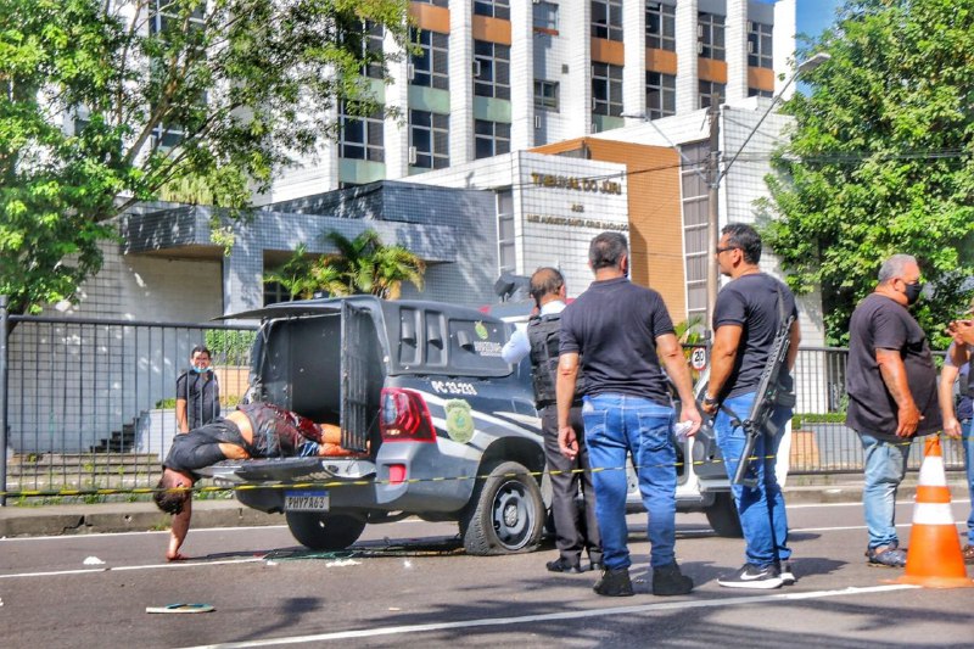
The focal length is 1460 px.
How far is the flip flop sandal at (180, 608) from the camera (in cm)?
725.6
